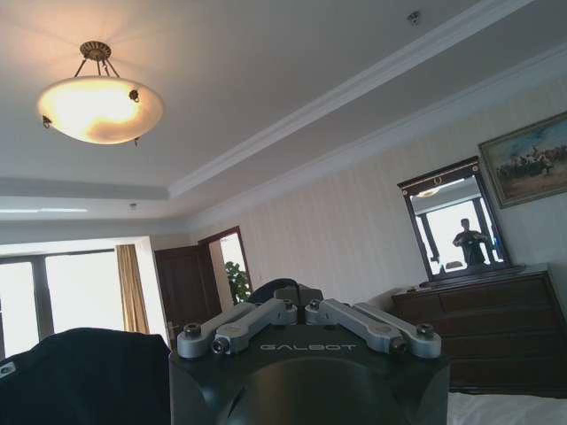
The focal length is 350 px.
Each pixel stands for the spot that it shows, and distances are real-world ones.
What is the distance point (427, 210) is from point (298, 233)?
4.896 ft

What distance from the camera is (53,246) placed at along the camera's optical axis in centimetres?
419.6

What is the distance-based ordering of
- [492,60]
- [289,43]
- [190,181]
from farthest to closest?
1. [190,181]
2. [492,60]
3. [289,43]

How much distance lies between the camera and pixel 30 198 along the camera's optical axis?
3112mm

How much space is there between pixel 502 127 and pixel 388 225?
127.9cm

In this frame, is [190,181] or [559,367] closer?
[559,367]

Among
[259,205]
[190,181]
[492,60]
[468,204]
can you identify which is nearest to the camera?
[492,60]

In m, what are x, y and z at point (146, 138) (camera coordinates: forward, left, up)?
(2.758, 1.059, 0.619)

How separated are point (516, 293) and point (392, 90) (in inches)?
68.11

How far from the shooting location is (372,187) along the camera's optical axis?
3.53 metres

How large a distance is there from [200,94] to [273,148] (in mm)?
1066

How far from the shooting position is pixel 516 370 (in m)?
2.41

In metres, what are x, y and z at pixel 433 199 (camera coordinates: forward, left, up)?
(3.131, -1.405, 0.147)

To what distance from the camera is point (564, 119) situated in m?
2.58

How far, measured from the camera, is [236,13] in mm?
1699

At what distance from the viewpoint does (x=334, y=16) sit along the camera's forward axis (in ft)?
6.19

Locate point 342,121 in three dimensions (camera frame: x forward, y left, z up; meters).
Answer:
(3.021, -0.554, 0.824)

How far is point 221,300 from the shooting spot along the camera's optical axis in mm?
5079

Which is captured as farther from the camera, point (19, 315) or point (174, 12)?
point (19, 315)

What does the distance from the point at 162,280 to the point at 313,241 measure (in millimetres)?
2140

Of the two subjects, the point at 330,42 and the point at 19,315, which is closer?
the point at 330,42

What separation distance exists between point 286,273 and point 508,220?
7.689ft

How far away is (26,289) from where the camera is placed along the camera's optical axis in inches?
172.52
